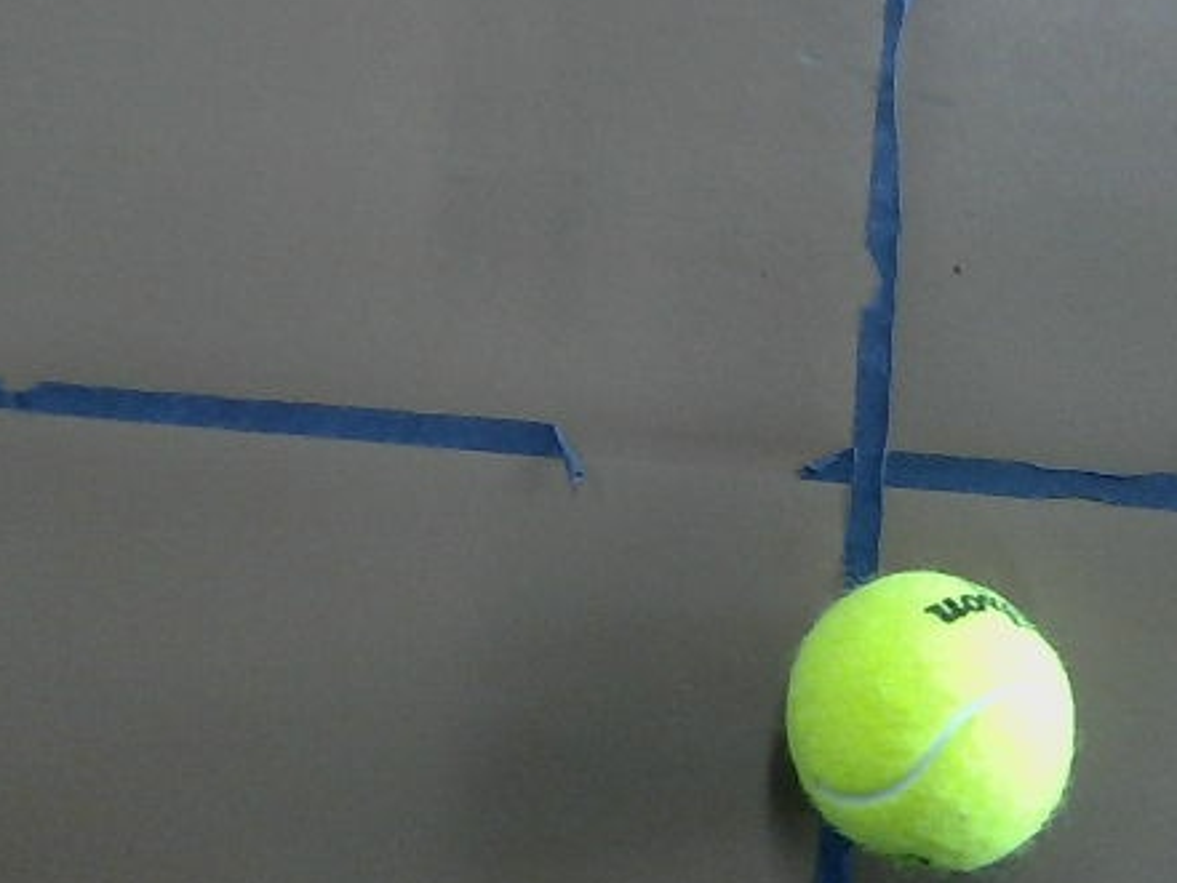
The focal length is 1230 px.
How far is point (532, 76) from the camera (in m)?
0.379
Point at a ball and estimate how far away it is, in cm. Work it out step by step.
Location: (932, 718)
Endpoints: (788, 686), (1071, 751)
Span in pixels = √((1071 − 788)² + (751 − 686)²) = 290 px
Actual span ≈ 6.7 cm
Distance from the camera = focal length × actual span / span in pixels = 1230 × 6.7 / 290 = 28.4 cm
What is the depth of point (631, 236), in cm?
36.7
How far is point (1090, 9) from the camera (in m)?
0.357
